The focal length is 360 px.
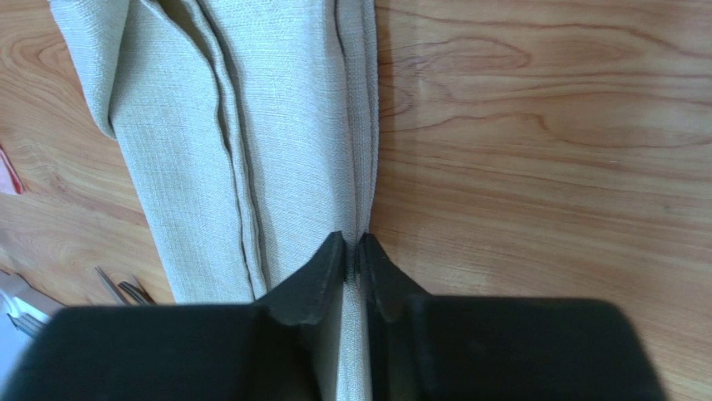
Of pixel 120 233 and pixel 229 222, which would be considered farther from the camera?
pixel 120 233

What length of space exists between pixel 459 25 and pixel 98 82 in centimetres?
16.0

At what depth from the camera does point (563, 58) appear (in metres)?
0.097

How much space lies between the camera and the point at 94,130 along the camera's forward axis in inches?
9.25

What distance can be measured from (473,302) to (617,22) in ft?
0.309

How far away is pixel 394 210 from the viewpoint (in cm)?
14.6

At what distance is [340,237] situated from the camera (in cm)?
13.8

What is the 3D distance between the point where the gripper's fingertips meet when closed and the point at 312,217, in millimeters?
21

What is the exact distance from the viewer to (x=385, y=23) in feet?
0.381

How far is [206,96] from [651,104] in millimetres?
160

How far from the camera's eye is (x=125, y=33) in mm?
162

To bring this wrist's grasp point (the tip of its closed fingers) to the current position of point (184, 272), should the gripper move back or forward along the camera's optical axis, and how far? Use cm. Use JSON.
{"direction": "forward", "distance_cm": 6.5}

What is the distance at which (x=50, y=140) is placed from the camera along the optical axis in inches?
10.77

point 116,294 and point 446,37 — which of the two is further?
point 116,294

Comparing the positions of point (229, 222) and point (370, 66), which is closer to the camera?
point (370, 66)

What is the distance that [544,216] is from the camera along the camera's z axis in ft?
0.387

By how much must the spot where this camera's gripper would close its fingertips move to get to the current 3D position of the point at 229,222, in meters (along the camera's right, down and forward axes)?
(-0.064, -0.005, 0.039)

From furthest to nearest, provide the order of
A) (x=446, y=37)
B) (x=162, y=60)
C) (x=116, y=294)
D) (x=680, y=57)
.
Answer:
(x=116, y=294) → (x=162, y=60) → (x=446, y=37) → (x=680, y=57)

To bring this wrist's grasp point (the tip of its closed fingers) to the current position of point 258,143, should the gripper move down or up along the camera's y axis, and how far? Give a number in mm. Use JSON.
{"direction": "up", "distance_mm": 42}

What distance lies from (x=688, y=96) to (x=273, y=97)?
0.128 meters

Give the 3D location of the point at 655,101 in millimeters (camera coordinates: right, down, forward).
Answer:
(79, -25, 92)

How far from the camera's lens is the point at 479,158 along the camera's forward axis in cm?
12.0

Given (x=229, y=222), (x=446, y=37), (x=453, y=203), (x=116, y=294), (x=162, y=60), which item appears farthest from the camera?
(x=116, y=294)

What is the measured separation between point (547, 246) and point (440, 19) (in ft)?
0.269

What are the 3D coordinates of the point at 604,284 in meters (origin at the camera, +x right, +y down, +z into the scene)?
(0.084, 0.028, 0.118)

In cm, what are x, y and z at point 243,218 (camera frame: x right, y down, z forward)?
(-5.4, 1.0, 18.0)

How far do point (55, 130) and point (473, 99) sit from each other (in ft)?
0.979
